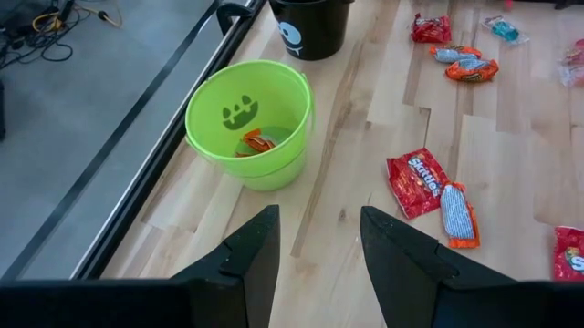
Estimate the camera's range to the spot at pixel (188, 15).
212.9 centimeters.
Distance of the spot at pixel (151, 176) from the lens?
43.4 centimeters.
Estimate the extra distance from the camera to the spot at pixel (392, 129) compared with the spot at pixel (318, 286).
8.9 centimeters.
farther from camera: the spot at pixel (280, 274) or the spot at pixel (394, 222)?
The spot at pixel (280, 274).
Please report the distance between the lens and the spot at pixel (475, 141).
40.2 centimeters.
